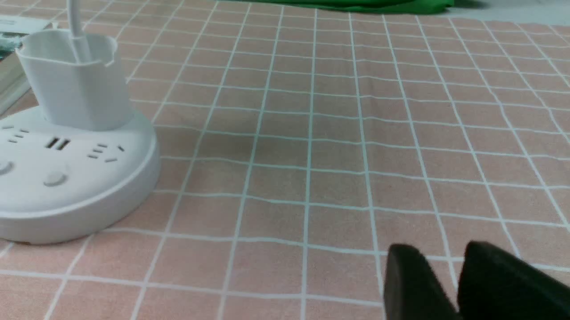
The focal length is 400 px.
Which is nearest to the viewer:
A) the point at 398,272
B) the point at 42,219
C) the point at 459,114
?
the point at 398,272

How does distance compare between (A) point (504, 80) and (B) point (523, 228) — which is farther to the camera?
(A) point (504, 80)

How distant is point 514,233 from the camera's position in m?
0.285

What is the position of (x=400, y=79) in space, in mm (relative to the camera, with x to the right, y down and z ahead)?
(126, -93, 440)

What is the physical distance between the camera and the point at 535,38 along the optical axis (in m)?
0.532

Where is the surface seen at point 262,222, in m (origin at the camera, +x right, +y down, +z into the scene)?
(-0.016, 0.040, 0.280)

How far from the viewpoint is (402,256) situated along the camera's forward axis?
10.8 centimetres

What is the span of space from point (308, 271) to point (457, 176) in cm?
15.5

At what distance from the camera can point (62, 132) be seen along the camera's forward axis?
29.4 cm

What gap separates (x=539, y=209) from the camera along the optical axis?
0.998ft

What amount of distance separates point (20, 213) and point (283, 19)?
15.93 inches

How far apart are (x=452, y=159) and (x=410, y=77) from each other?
137 mm

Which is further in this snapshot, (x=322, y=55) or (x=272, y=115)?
(x=322, y=55)

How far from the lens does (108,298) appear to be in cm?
23.3

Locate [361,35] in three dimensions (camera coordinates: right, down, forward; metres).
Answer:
(0.099, -0.166, 0.517)

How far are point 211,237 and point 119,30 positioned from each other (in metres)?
0.340

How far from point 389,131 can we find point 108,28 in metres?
0.357

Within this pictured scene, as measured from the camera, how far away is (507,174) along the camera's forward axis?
0.331 metres

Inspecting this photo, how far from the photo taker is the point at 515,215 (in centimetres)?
29.8

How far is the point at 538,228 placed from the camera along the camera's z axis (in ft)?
0.952

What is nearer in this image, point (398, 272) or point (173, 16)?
point (398, 272)

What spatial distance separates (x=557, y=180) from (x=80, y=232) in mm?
360

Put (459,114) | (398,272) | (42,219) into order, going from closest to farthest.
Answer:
(398,272) → (42,219) → (459,114)
